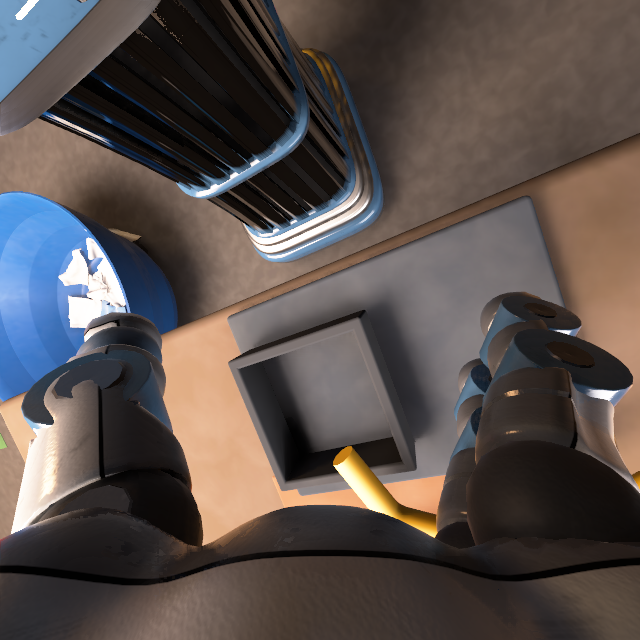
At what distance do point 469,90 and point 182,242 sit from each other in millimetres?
1150

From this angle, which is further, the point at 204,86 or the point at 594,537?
the point at 204,86

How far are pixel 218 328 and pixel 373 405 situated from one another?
0.512ft

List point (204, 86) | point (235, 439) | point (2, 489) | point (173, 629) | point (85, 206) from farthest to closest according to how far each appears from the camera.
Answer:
1. point (2, 489)
2. point (85, 206)
3. point (204, 86)
4. point (235, 439)
5. point (173, 629)

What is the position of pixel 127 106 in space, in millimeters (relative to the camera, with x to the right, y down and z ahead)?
(-231, -256, 342)

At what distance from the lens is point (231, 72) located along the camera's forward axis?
0.347 meters

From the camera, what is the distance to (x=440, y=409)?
0.702 ft

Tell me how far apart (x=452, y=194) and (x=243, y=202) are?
67.2cm

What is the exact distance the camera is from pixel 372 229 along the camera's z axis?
998 millimetres

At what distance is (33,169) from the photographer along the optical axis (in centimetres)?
135.1

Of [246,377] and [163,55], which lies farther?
[163,55]

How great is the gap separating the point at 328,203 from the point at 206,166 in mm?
379

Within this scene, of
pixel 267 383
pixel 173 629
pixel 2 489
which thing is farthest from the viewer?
pixel 2 489

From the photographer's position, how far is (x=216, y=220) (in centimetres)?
114.9

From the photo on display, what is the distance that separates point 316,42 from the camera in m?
0.939

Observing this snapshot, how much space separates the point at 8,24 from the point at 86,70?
6.8 cm

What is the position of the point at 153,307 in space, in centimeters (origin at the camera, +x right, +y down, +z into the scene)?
(-58.6, -4.4, 100.3)

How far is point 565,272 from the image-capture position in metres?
0.189

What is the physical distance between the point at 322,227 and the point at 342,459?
2.556 ft

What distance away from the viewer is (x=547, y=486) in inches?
1.60

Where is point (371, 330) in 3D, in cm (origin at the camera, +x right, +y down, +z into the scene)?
(3.7, 0.8, 20.6)

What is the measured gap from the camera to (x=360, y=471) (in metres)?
0.171

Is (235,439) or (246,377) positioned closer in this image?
(246,377)
